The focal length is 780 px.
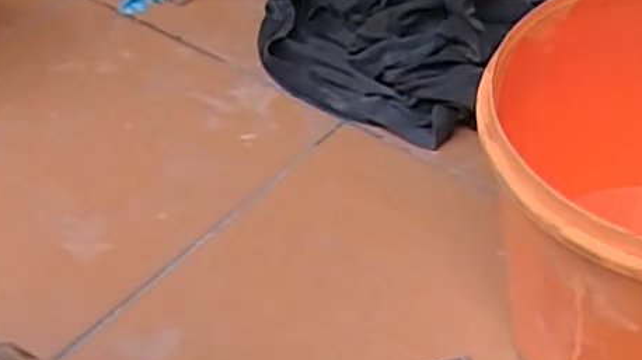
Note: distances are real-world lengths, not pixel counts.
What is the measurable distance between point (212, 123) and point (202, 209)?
106 millimetres

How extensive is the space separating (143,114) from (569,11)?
42.4cm

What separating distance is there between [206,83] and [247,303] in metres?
0.265

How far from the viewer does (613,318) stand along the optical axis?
35.6 cm

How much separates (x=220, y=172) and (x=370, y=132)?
5.20 inches

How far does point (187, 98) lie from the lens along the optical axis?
74.9 cm

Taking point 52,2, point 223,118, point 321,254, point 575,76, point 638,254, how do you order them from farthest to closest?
1. point 52,2
2. point 223,118
3. point 321,254
4. point 575,76
5. point 638,254

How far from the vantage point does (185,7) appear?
904 millimetres

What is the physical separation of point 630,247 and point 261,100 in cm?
47.2

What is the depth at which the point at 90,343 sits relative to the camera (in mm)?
558

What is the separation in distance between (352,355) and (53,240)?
0.891 ft

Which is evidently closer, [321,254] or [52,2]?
[321,254]

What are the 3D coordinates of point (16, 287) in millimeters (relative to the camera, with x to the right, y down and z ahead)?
(-230, 82, 627)

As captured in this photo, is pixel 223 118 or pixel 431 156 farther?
pixel 223 118

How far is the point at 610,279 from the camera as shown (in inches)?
13.17

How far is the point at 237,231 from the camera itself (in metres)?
0.622

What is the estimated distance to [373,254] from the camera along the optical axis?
0.586 meters

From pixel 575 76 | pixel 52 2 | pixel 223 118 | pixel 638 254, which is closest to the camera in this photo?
pixel 638 254

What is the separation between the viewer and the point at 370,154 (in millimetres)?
660

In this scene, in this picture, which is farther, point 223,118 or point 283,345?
point 223,118

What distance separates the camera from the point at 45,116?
0.770 m

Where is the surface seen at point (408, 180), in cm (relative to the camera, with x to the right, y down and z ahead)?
(7.1, 0.0, 62.9)

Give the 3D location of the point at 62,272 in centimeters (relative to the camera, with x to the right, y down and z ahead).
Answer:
(-19.6, 7.1, 62.7)
